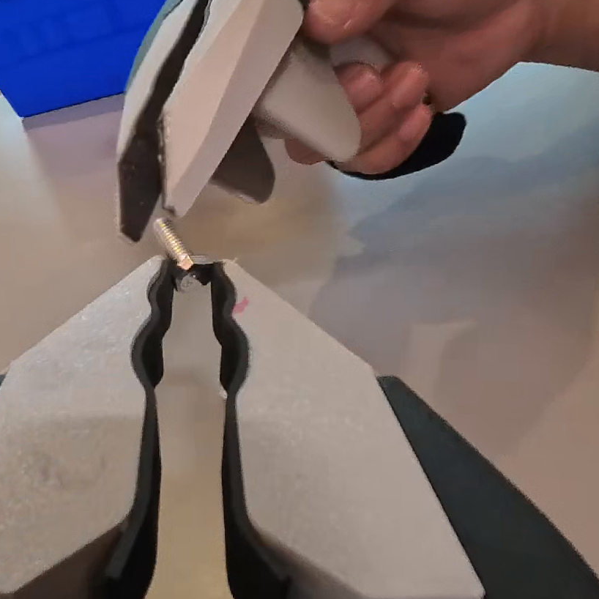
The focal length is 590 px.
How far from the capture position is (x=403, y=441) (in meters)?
0.087

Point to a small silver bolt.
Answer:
(174,246)

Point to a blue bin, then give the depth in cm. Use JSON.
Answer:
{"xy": [70, 20], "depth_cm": 44.4}

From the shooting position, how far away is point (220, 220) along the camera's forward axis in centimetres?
33.6

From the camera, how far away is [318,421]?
3.47 inches

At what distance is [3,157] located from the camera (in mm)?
469

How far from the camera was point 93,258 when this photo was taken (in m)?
0.337

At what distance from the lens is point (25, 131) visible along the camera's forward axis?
1.623 feet

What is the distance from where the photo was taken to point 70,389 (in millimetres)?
86
